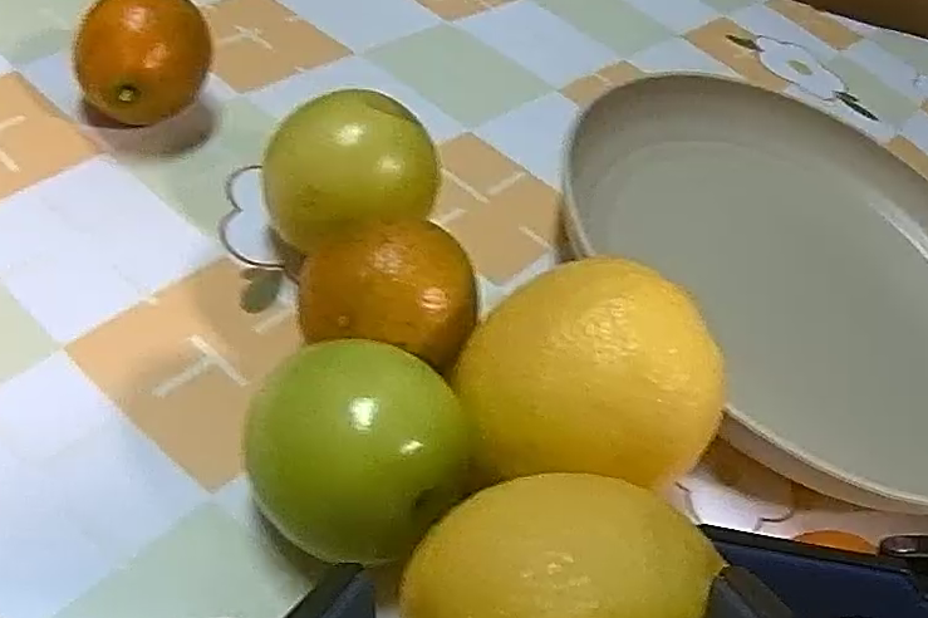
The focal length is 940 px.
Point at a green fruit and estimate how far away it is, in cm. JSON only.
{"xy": [353, 436], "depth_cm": 17.3}
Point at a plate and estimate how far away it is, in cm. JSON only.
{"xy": [889, 362], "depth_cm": 30.8}
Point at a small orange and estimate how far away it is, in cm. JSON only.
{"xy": [143, 39], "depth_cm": 23.9}
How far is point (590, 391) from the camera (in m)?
0.19
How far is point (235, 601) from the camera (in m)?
0.18
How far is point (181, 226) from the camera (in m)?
0.24
